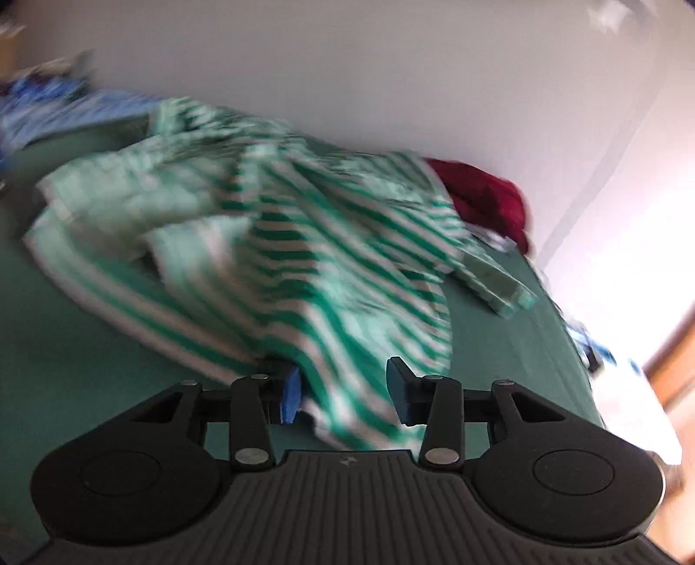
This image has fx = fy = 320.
Measured in 3D, the distance from point (x=286, y=34) to point (x=617, y=316) is 131 centimetres.
Measured in 3D, the distance from point (x=195, y=31) to point (x=344, y=510) is 89 centimetres.
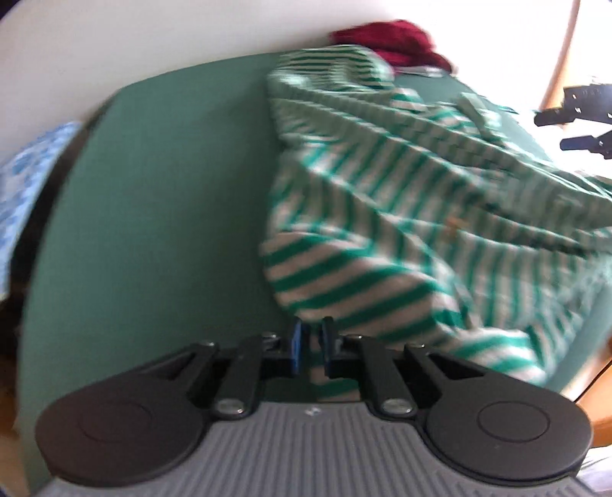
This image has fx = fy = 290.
Measured in 3D, the distance from the dark green table cover at (x=161, y=214) to point (x=90, y=320) is 11 centimetres.
Measured in 3D, the distance from point (x=222, y=363) to point (x=516, y=127) is 60 centimetres.
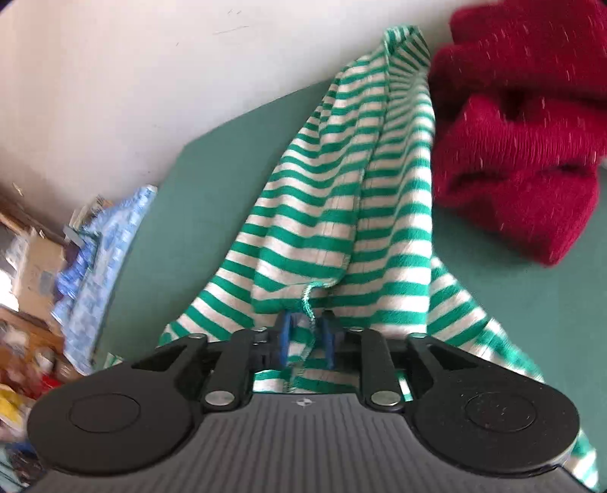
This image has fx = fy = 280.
Measured in 3D, the distance from point (x=425, y=198) to the green worktop at (x=228, y=182) is 24 centimetres.
Measured in 3D, the distance from point (x=191, y=124) to point (x=71, y=160) is 55 centimetres.
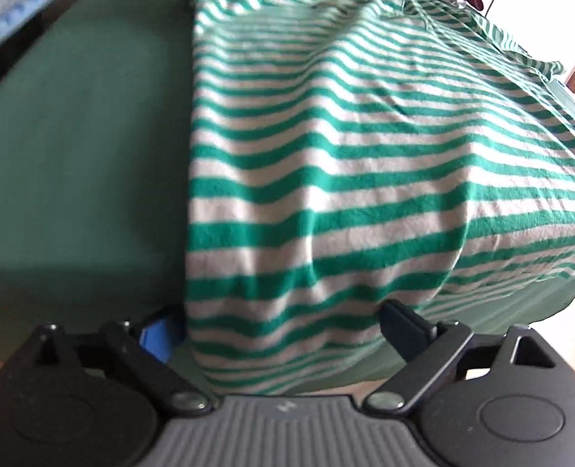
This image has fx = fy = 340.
Measured in 3D, the distance from the green cloth at (x=63, y=139) to the green-and-white striped shirt at (x=369, y=139) is 16 centimetres.
Measured in 3D, the distance from point (x=92, y=58) to point (x=337, y=78) is 17 centimetres.
